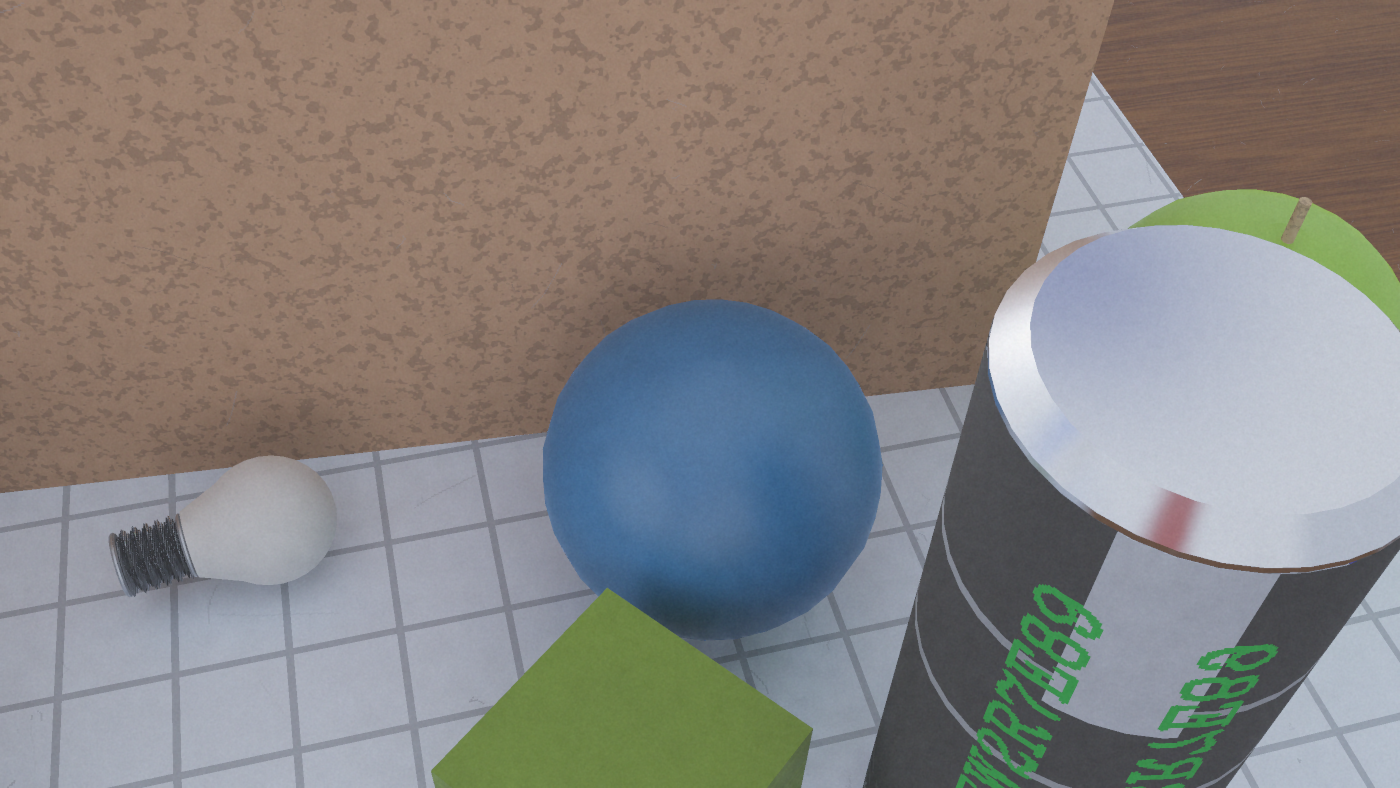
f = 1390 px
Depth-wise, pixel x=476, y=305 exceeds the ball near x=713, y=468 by 1.8 inches.
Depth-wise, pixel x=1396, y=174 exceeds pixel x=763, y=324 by 57.0 inches.
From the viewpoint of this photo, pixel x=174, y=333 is 11.0 inches away.
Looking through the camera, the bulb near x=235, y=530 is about 10.8 inches away.
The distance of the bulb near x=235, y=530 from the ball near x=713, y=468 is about 4.0 inches.
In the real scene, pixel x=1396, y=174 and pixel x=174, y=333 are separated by 68.5 inches, point to point.
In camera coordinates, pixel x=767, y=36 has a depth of 9.8 inches.
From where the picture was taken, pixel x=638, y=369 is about 9.9 inches away.
